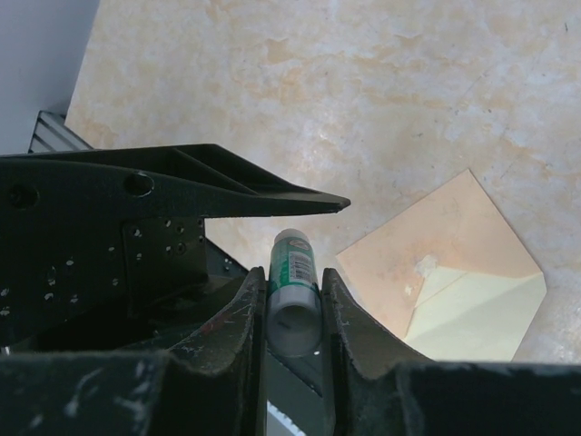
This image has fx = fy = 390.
Operator: With respect to the gripper, is the envelope located on the left or on the right?
Robot: right
Operator: I need to know whether the glue stick at pixel (294,322) is less than 6.4 cm from the hand's fingertips. True or false?
Robot: true
